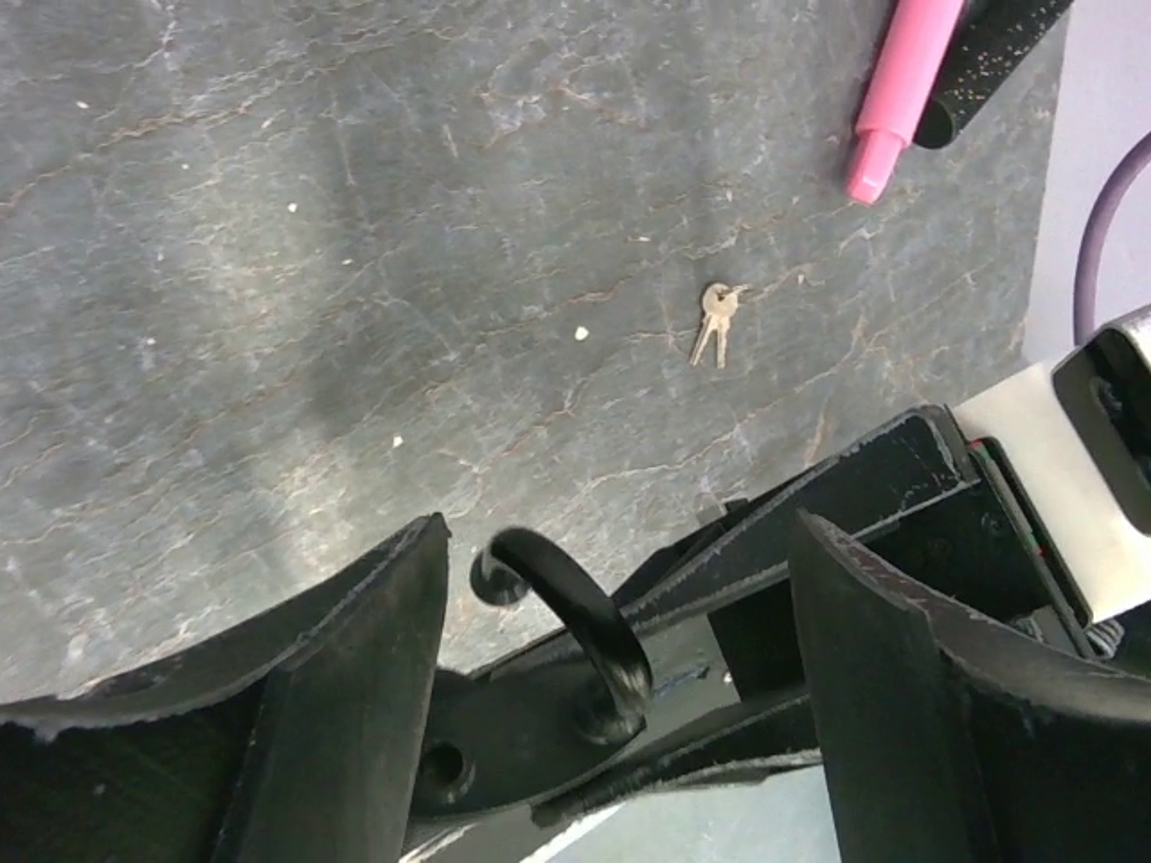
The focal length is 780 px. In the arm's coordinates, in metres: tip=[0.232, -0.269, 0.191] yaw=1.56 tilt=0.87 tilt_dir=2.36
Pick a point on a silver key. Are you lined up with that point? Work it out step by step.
Silver key: pixel (722, 297)
Spot straight below the gripper: (303, 373)
Offset right in the image: about 0.215 m
Offset up in the image: about 0.010 m
Image right, in the arm's axes = (cos(yaw), sin(yaw)) = (cos(1.56), sin(1.56)) = (0.011, 1.000)
Image up, in the arm's axes = (-sin(yaw), cos(yaw)) = (-1.000, 0.011)
Move = offset right * image right + offset up * image up = 0.215 * (0.011, 1.000) + 0.010 * (-1.000, 0.011) = (-0.008, 0.215) m
Goal = tip + move = (0.232, -0.269) + (-0.008, 0.215) = (0.224, -0.054) m
Distance to move = sqrt((-0.008)^2 + 0.215^2) = 0.215 m
Lined up (within 0.02 m)? 0.215 >= 0.02, so no
